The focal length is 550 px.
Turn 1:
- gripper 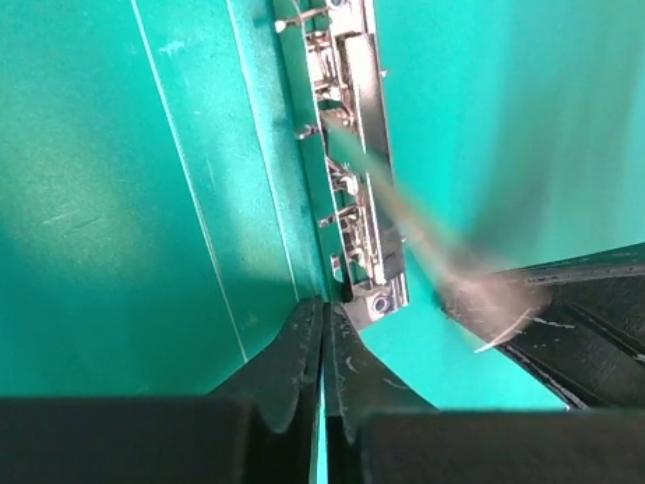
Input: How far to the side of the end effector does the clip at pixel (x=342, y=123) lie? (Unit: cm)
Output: Right by 0.5 centimeters.
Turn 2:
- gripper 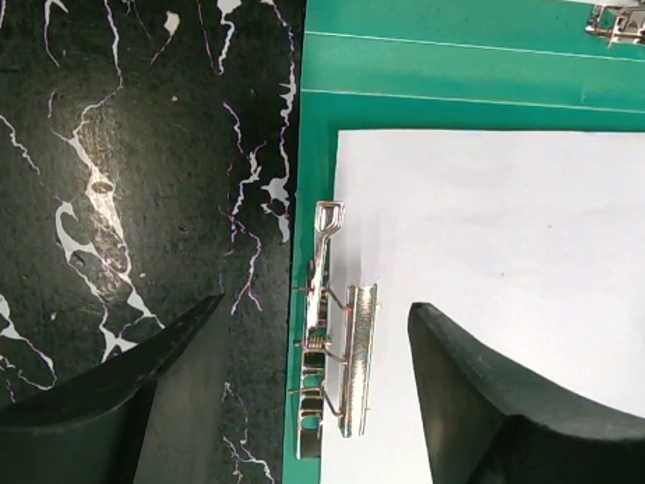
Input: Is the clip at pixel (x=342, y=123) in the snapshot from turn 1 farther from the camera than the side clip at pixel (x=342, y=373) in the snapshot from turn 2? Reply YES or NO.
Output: NO.
